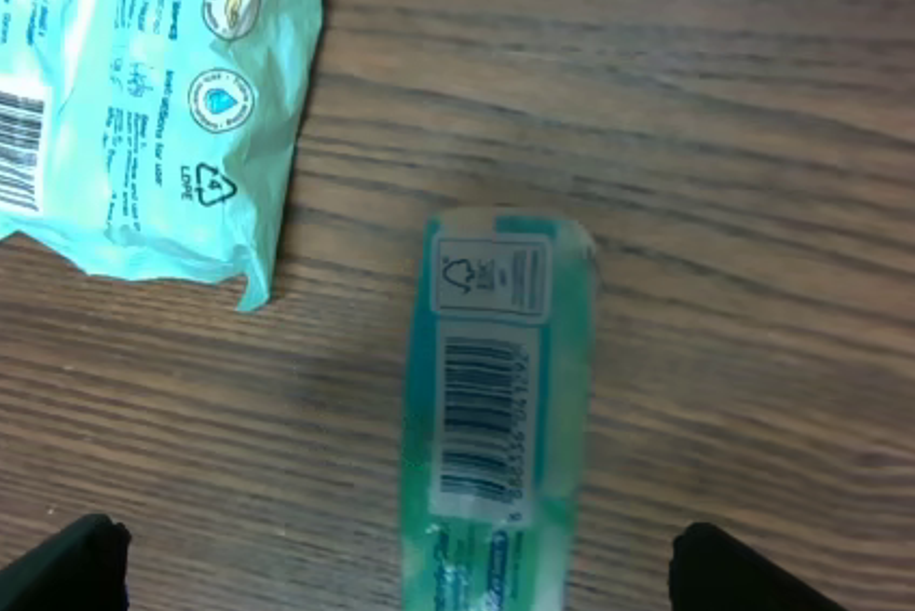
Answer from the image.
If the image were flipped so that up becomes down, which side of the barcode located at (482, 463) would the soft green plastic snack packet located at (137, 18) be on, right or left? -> Left.
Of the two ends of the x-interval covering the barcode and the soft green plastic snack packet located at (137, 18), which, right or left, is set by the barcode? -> Right.
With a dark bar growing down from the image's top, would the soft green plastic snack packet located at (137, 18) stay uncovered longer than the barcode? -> No.
